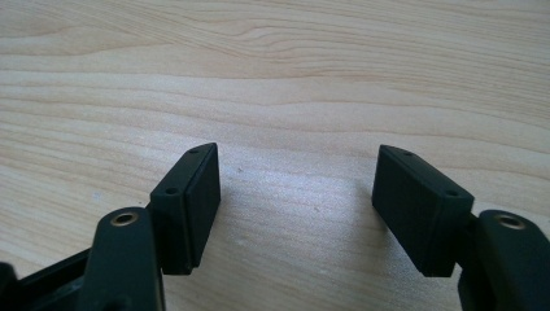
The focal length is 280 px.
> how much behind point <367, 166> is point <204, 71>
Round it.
about 2 cm
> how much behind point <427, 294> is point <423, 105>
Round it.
about 4 cm
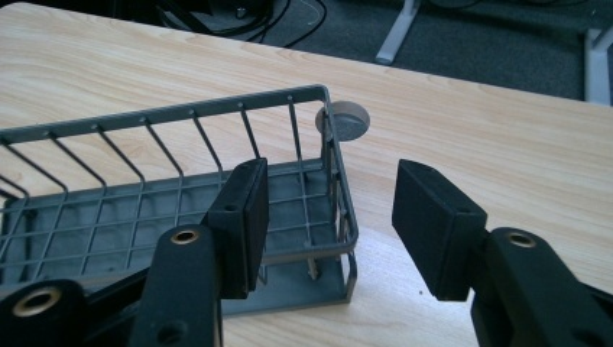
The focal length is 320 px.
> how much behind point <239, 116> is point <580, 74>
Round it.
about 88 cm
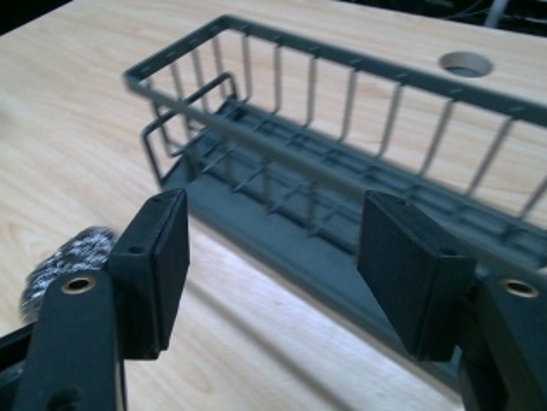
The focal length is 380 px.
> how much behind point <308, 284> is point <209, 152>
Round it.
about 5 cm
